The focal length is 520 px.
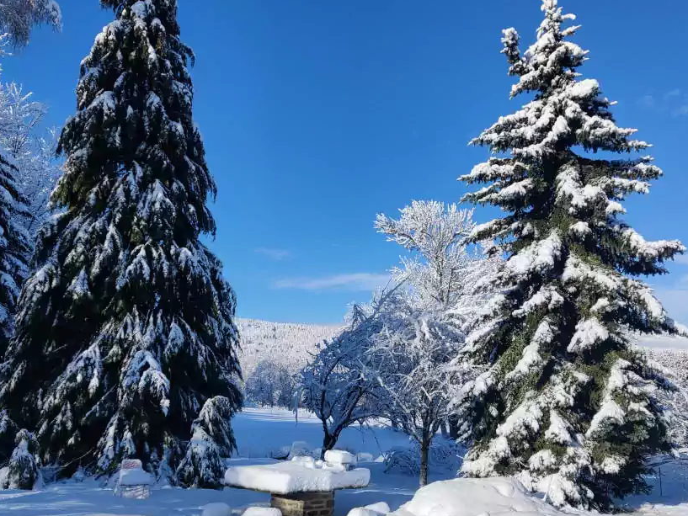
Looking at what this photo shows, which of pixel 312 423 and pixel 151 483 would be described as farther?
pixel 312 423

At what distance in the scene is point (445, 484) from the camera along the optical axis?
28.6 ft

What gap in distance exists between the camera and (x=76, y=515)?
5.65 meters

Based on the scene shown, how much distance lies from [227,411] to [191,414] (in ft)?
3.15

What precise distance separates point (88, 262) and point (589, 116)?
11504 mm

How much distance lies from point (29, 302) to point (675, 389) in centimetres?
1342

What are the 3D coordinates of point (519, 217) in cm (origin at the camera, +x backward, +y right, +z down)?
(-1286, 434, -99)

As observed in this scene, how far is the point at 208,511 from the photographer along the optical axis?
22.8 ft

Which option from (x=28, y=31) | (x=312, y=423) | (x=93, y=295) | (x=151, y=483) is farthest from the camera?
(x=312, y=423)

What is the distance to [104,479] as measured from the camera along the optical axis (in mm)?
9812

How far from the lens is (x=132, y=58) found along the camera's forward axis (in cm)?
1219

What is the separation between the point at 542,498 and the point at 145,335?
854 centimetres

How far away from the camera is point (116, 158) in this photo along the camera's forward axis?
39.6 feet

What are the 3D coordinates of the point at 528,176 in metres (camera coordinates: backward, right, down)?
(-12.57, 4.46, -1.97)

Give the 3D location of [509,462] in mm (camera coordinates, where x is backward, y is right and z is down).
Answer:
(-11073, 3563, 4394)

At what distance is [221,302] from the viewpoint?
1291 cm

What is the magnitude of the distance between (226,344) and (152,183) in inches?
160

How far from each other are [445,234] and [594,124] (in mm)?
10540

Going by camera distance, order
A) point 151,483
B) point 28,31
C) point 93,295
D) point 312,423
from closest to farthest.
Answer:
point 28,31 → point 151,483 → point 93,295 → point 312,423

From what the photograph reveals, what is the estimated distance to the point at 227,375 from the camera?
41.2ft

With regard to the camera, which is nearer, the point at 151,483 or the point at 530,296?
the point at 151,483

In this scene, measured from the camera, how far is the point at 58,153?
12144 mm
